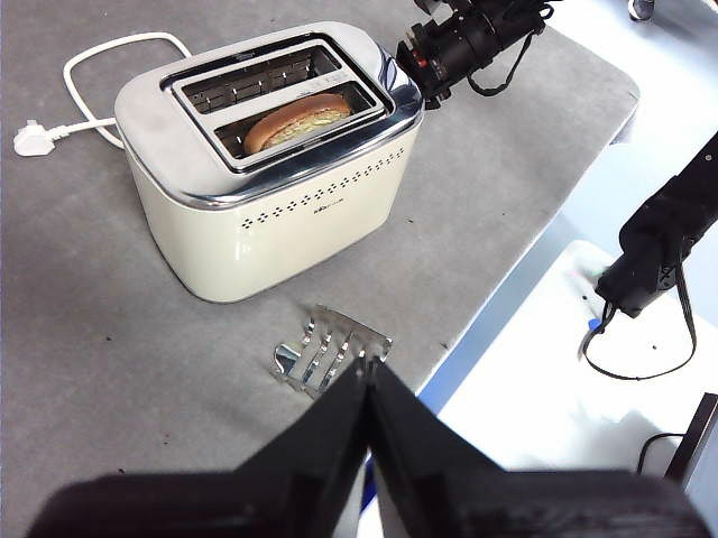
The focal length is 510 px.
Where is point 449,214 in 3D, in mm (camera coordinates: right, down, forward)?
(101, -68, 628)

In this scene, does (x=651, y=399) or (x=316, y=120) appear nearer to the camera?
(x=316, y=120)

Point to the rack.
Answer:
[330, 353]

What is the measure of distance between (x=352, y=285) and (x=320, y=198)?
151 mm

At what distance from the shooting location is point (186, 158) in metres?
0.371

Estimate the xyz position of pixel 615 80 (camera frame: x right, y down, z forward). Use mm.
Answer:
(397, -304, 820)

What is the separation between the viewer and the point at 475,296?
0.575 metres

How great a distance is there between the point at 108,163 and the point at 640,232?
586mm

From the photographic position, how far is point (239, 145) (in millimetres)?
406

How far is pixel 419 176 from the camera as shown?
65.1 centimetres

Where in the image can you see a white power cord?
(68, 71)

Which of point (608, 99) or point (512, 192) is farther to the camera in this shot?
point (608, 99)

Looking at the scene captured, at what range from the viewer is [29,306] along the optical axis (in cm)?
48.8

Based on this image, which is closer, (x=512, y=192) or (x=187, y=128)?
(x=187, y=128)

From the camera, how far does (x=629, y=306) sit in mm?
580

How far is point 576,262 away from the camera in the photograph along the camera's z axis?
24.58 inches

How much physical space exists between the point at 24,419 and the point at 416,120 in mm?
426

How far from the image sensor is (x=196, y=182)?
1.190 feet

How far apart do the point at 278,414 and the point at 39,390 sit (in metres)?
0.210
